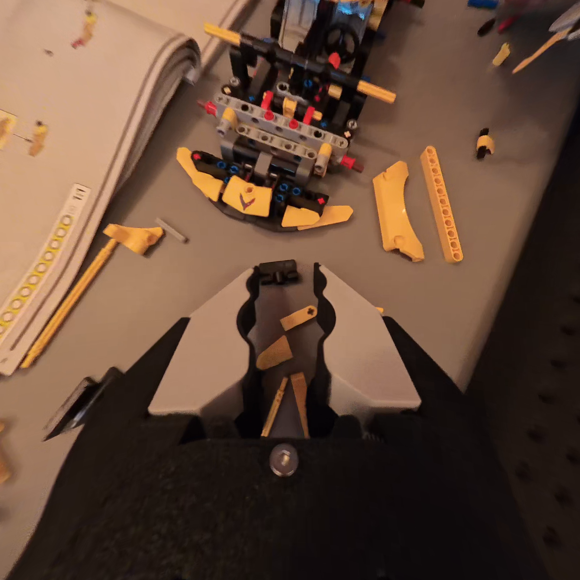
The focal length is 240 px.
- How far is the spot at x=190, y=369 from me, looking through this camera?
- Seen from the camera, the spot at x=190, y=369 lies at a depth of 0.073 meters.
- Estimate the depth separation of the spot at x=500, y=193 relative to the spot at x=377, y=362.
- The extra depth of the spot at x=500, y=193 over the spot at x=377, y=362 is 0.107 meters.
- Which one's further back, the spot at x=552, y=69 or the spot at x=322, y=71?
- Of the spot at x=552, y=69 and the spot at x=322, y=71, the camera is farther from the spot at x=552, y=69.
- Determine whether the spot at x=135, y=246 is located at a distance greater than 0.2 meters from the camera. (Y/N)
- N
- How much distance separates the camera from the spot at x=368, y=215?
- The camera is separated from the spot at x=368, y=215 by 0.173 meters.
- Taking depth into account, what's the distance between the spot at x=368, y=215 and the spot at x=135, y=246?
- As the crow flies, the spot at x=368, y=215 to the spot at x=135, y=246 is 0.155 meters.
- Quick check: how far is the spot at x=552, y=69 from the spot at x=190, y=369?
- The direct distance between the spot at x=552, y=69 and the spot at x=190, y=369 works out to 0.354 meters.
